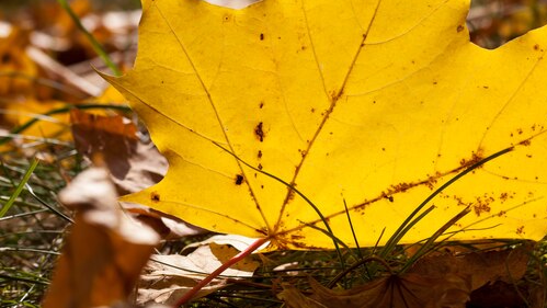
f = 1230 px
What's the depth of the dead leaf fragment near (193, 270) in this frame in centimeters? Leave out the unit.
33.0
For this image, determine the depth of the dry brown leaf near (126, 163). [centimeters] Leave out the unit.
40.1
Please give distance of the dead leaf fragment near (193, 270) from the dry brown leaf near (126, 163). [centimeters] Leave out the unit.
8.1
